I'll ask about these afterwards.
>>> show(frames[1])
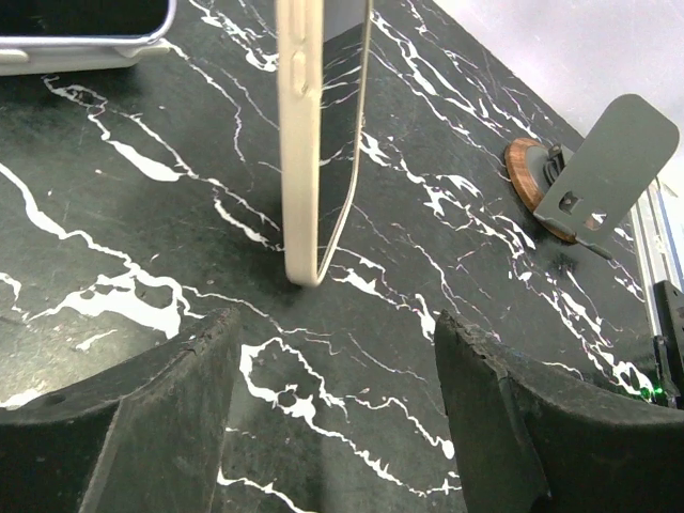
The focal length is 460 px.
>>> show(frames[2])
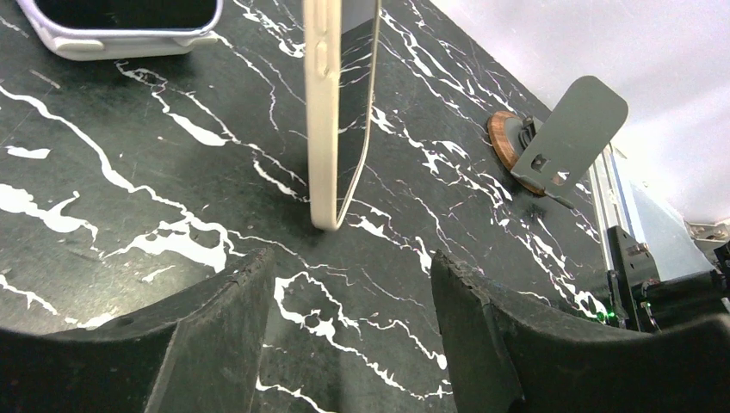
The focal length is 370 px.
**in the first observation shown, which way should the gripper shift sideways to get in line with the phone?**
left

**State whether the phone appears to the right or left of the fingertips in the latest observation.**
left

